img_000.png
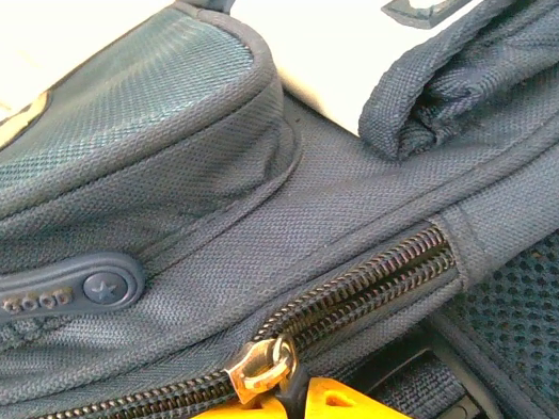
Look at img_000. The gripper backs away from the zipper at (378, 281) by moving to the left.
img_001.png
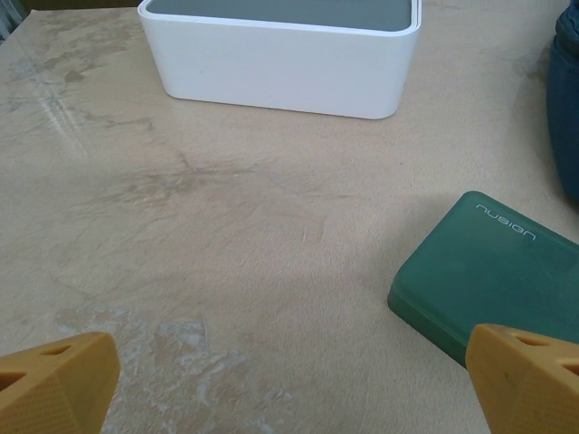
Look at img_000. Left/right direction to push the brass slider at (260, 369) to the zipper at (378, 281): right.
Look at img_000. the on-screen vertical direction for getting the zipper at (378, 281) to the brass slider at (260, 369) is down
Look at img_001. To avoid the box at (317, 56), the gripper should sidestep left.
